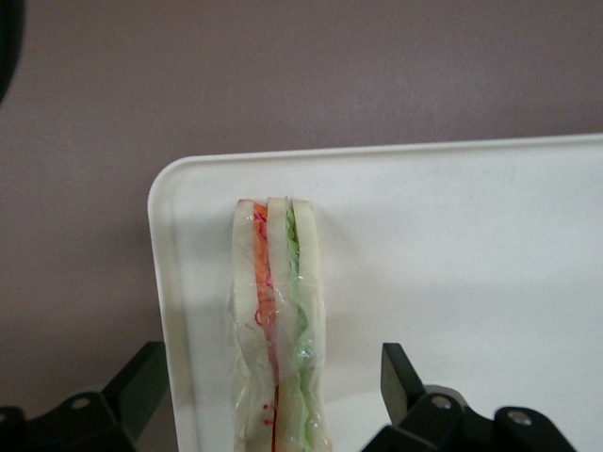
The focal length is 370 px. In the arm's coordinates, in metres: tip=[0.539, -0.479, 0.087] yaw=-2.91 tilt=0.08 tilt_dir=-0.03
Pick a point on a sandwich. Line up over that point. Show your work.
Sandwich: at (279, 320)
Where the gripper would land: (286, 319)
Gap right in the image ≈ -0.003 m
Gap up in the image ≈ -0.001 m
Image right, in the arm's axes = (cos(yaw), sin(yaw)) = (cos(-2.91), sin(-2.91)) = (-0.973, -0.230)
Image up, in the arm's axes = (-sin(yaw), cos(yaw)) = (0.230, -0.973)
Move = gap right * image right + gap up * image up = -0.003 * (-0.973, -0.230) + (-0.001) * (0.230, -0.973) = (0.003, 0.002) m
Goal = tip + move = (0.539, -0.479) + (0.003, 0.002) = (0.542, -0.477) m
Distance to move = sqrt(0.003^2 + 0.002^2) = 0.004 m
Lined up before the move (within 0.02 m)? 0.004 < 0.02, so yes
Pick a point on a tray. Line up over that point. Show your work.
Tray: at (471, 265)
Where the gripper would land: (286, 319)
Gap right in the image ≈ 0.115 m
Gap up in the image ≈ 0.018 m
Image right, in the arm's axes = (cos(yaw), sin(yaw)) = (cos(-2.91), sin(-2.91)) = (-0.973, -0.230)
Image up, in the arm's axes = (-sin(yaw), cos(yaw)) = (0.230, -0.973)
Move = gap right * image right + gap up * image up = 0.115 * (-0.973, -0.230) + 0.018 * (0.230, -0.973) = (-0.108, -0.044) m
Goal = tip + move = (0.539, -0.479) + (-0.108, -0.044) = (0.431, -0.523) m
Distance to move = sqrt((-0.108)^2 + (-0.044)^2) = 0.117 m
Lined up before the move (within 0.02 m)? 0.117 >= 0.02, so no
